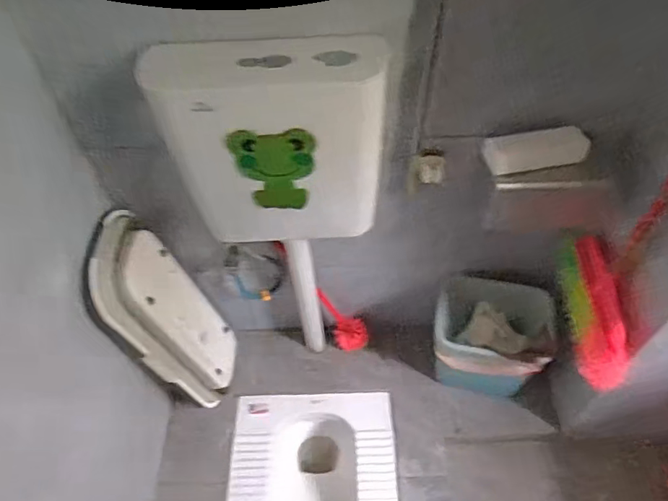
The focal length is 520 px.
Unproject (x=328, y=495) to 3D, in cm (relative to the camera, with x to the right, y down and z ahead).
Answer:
(-1.4, 62.7, 132.5)

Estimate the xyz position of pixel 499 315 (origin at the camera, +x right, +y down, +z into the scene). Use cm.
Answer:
(42.9, 17.0, 132.7)

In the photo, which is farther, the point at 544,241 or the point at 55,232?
the point at 544,241

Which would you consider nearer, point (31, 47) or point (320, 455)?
point (31, 47)

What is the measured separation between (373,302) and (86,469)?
77.8cm

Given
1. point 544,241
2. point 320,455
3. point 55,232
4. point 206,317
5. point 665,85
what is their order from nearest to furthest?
point 665,85
point 55,232
point 544,241
point 206,317
point 320,455

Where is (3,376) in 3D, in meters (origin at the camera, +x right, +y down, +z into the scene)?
(-0.495, 0.189, 0.795)

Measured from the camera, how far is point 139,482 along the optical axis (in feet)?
3.87

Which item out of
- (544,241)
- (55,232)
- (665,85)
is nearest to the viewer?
(665,85)

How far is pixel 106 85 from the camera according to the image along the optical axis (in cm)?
102.6

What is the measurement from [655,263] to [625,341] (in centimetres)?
16.3

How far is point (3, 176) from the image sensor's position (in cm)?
83.6

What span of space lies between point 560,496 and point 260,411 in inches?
30.28

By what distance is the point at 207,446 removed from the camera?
1377mm

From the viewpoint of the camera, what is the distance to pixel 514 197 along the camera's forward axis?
114.6cm

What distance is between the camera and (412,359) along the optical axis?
139.8cm

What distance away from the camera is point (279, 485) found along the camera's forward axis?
4.289 ft

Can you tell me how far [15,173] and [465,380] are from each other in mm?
1111

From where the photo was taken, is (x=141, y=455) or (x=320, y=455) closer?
(x=141, y=455)

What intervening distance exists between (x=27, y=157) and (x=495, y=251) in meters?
0.99

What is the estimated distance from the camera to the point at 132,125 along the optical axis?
3.552ft

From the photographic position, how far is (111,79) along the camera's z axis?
1.04 metres

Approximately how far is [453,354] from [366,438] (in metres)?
0.33
